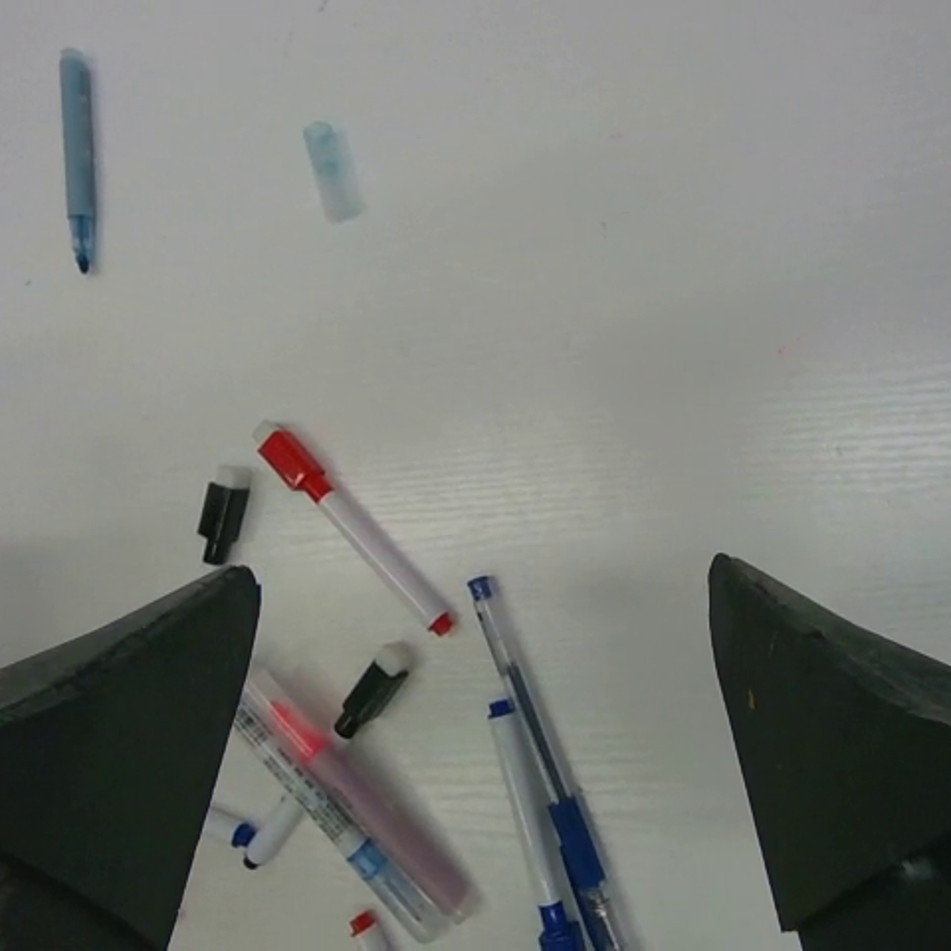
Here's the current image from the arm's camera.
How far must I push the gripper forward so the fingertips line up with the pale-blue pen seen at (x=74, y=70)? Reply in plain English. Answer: Along the gripper's pointing direction, the pale-blue pen seen at (x=74, y=70) lies ahead of the fingertips by 30.2 centimeters.
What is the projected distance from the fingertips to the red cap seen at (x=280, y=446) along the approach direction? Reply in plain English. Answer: Only counting the approach direction, the red cap seen at (x=280, y=446) is forward of the fingertip plane by 12.8 centimeters.
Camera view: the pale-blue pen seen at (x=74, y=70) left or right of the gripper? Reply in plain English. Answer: The pale-blue pen seen at (x=74, y=70) is positioned to the gripper's left.
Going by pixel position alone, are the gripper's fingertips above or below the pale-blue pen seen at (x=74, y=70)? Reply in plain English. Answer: In the picture, the gripper's fingertips are below the pale-blue pen seen at (x=74, y=70).
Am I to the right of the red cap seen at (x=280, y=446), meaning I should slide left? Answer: yes
